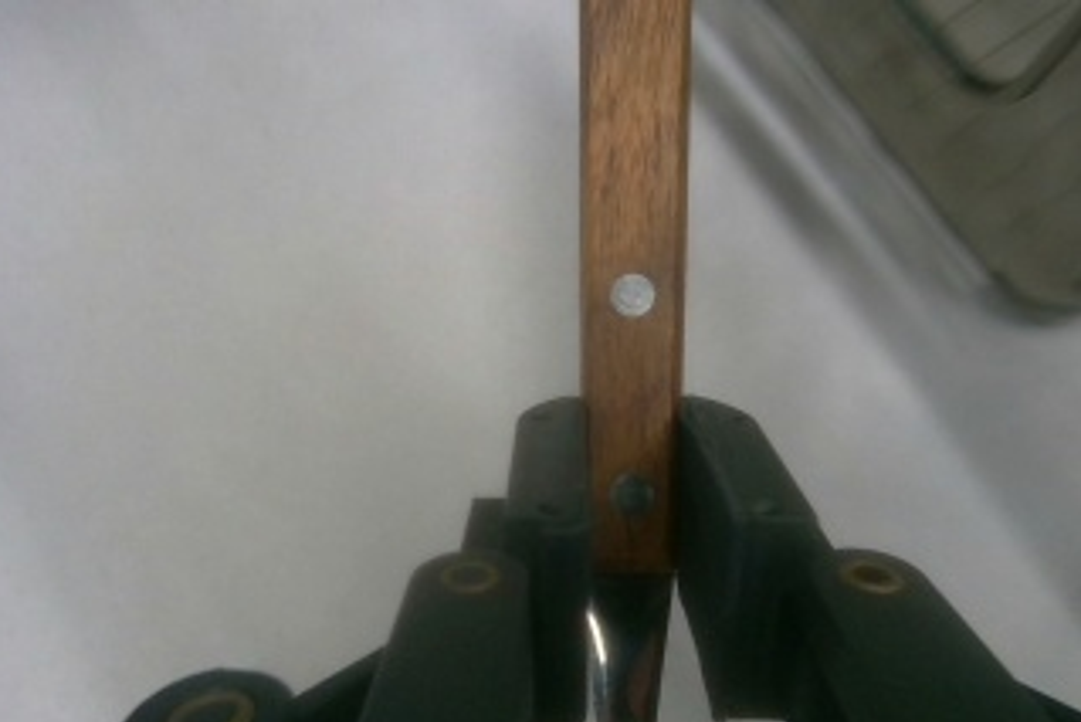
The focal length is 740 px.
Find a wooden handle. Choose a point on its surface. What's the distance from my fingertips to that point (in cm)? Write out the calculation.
Where the fingertips would meet: at (623, 450), depth: about 11.2 cm
Wooden handle: at (642, 466), depth: about 8.7 cm
Ahead = object depth - fingertip depth = 8.7 - 11.2 = -2.5 cm
Right of the fingertips: about 0.0 cm
Down from the fingertips: about 0.0 cm
Distance = sqrt(ahead^2 + right^2 + down^2) = sqrt((-2.5)^2 + 0.0^2 + 0.0^2) = 2.5 cm
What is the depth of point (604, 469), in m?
0.087
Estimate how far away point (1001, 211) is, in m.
0.122
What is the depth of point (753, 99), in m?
0.148
